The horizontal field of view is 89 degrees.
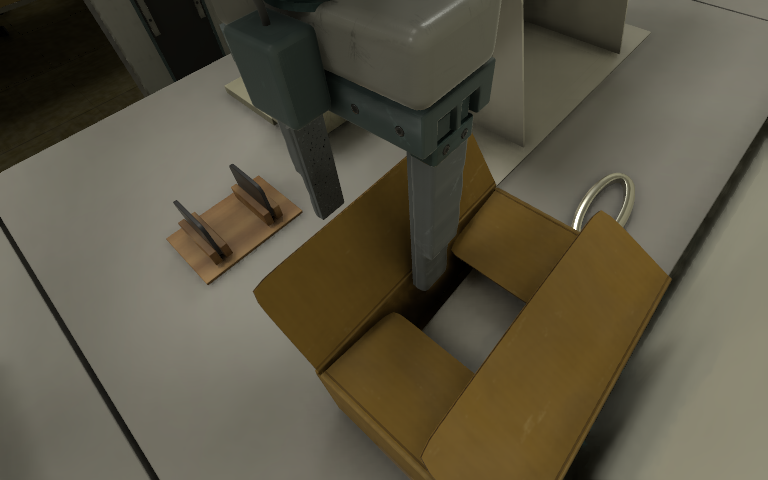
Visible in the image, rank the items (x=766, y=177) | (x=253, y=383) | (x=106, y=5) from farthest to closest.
1. (x=106, y=5)
2. (x=766, y=177)
3. (x=253, y=383)

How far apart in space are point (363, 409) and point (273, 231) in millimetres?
241

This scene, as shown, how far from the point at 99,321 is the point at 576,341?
0.397m

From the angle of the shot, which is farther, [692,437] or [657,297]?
[657,297]

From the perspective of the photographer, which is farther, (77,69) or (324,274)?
(77,69)

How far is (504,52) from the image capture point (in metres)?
0.399

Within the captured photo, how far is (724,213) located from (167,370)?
1.919 feet

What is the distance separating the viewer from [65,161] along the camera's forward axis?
48.8cm

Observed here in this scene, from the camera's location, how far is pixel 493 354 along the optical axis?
198mm

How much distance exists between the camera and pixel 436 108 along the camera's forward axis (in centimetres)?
13.9

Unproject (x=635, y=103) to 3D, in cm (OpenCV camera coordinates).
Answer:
(32.2, -17.5, 50.0)

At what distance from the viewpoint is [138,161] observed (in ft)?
1.582

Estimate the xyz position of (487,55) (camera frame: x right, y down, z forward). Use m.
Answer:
(0.038, -0.069, 0.145)

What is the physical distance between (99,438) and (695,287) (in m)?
0.504

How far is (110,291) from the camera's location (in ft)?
1.244

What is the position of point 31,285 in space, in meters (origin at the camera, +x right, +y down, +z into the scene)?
(-0.349, 0.045, 0.387)

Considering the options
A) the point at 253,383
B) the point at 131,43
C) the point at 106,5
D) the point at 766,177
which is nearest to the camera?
the point at 253,383

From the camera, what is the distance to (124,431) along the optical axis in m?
0.310

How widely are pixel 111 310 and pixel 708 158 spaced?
646 mm

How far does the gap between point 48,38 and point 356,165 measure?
2767mm

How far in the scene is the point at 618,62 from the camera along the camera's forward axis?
1.795 ft

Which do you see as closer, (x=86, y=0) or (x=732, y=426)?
(x=732, y=426)

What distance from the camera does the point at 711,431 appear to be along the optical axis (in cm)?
16.7
